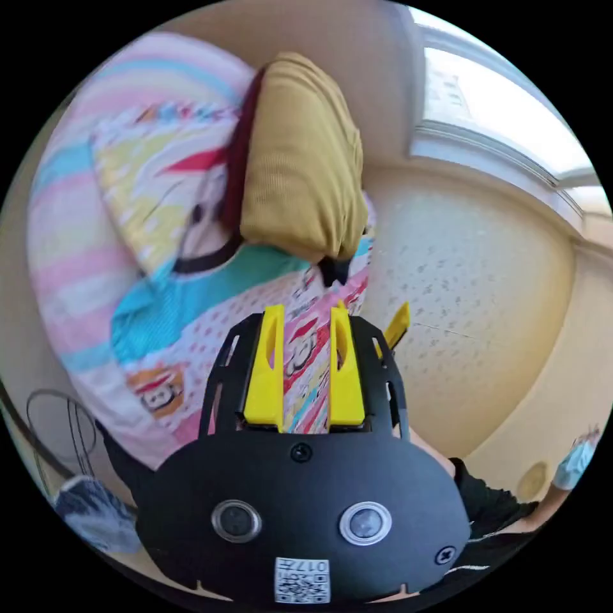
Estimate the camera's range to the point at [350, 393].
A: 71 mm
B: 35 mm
A
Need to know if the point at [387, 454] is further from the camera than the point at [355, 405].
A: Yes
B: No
B
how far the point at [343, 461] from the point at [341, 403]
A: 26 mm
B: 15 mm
A
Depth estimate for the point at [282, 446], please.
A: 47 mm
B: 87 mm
A
